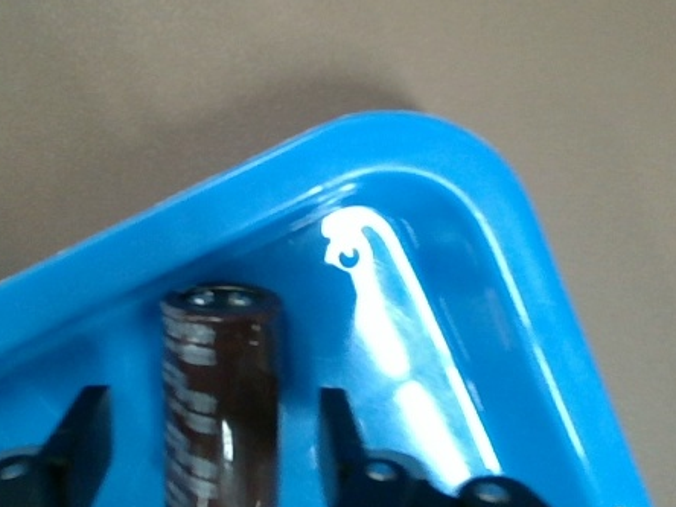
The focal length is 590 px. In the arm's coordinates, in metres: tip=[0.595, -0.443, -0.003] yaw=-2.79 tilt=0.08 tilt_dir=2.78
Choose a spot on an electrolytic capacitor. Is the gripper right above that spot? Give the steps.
Electrolytic capacitor: pixel (220, 419)
Spot straight below the gripper: (212, 436)
Gap right in the image ≈ 0.003 m
Gap up in the image ≈ 0.021 m
Image right, in the arm's axes = (cos(yaw), sin(yaw)) = (cos(-2.79), sin(-2.79)) = (-0.939, -0.344)
Image up, in the arm's axes = (-sin(yaw), cos(yaw)) = (0.344, -0.939)
Move = gap right * image right + gap up * image up = 0.003 * (-0.939, -0.344) + 0.021 * (0.344, -0.939) = (0.004, -0.021) m
Target = tip + move = (0.595, -0.443) + (0.004, -0.021) = (0.599, -0.464) m
Distance to move = sqrt(0.004^2 + (-0.021)^2) = 0.021 m
Lined up (within 0.02 m)? 0.021 >= 0.02, so no
